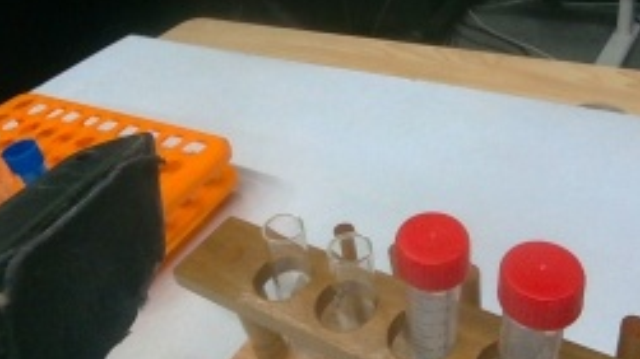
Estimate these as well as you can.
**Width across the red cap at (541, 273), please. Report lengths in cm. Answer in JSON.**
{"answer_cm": 1.9}

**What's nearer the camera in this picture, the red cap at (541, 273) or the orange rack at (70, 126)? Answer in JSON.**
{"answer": "red cap"}

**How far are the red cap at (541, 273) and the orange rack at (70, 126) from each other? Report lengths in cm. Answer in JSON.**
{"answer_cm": 39.1}

